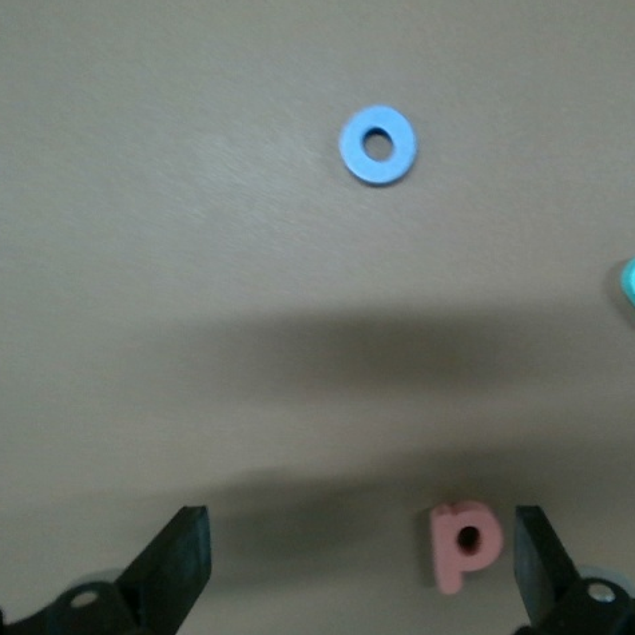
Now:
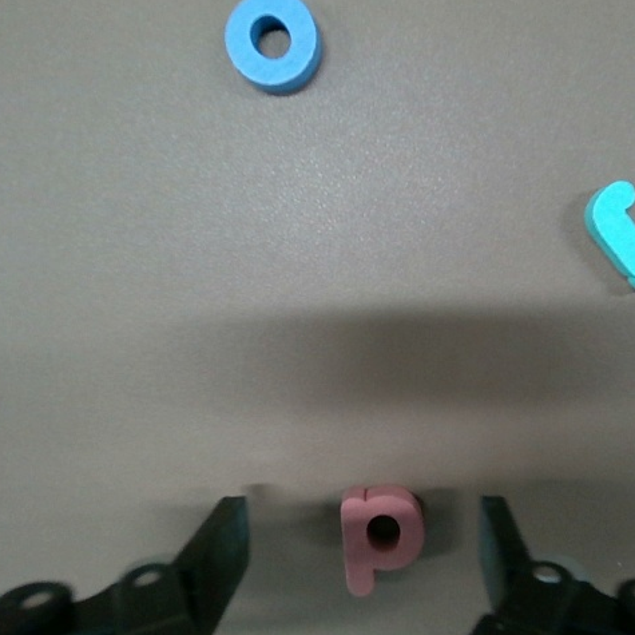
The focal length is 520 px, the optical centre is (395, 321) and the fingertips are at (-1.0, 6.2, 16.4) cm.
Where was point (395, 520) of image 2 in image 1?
[478, 530]
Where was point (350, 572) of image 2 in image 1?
[442, 574]
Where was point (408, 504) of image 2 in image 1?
[488, 516]
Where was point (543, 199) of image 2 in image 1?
[588, 267]
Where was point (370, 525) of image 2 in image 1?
[458, 535]
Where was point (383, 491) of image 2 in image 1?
[468, 507]
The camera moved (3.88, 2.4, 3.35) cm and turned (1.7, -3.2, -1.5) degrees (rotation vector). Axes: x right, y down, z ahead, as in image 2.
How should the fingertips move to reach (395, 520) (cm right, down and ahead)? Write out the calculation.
In image 1: (478, 530)
Lens distortion: small
With the camera's turn undone = (478, 530) rotated by (-1.7, 3.2, 1.5) degrees = (503, 553)
Disparity in x = 503 - 395 = 108 px
Pixels from centre = 503 - 395 = 108 px
Depth = (focal length · move right - pixels from centre · move ahead) / disparity = (520 · 3.88 - 108 · 3.35) / 108 = (2017.6 - 361.8) / 108 = 1655.8 / 108 = 15.3 cm
Right of the camera = (x - centre x) · depth / focal length = (395 - 395) · 15.3 / 520 = 0.0 cm
Down from the camera = (y - centre y) · depth / focal length = (520 - 321) · 15.3 / 520 = 5.9 cm
From the fingertips = (right, down, depth) - fingertips = (0.0, 5.9, 15.3) - (-1.0, 6.2, 16.4) = (1.0, -0.3, -1.1) cm
If I closed now, would that point be between the fingertips? yes
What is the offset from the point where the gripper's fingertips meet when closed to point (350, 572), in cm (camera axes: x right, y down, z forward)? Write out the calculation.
In image 1: (442, 574)
Lens distortion: small
With the camera's turn undone = (442, 574) rotated by (-1.7, 3.2, 1.5) degrees = (465, 597)
Disparity in x = 465 - 350 = 115 px
Pixels from centre = 465 - 395 = 70 px
Depth = (focal length · move right - pixels from centre · move ahead) / disparity = (520 · 3.88 - 70 · 3.35) / 115 = (2017.6 - 234.5) / 115 = 1783.1 / 115 = 15.5 cm
Right of the camera = (x - centre x) · depth / focal length = (350 - 395) · 15.5 / 520 = -1.3 cm
Down from the camera = (y - centre y) · depth / focal length = (572 - 321) · 15.5 / 520 = 7.5 cm
From the fingertips = (right, down, depth) - fingertips = (-1.3, 7.5, 15.5) - (-1.0, 6.2, 16.4) = (-0.3, 1.3, -0.9) cm
If I closed now, would that point be between the fingertips? maybe
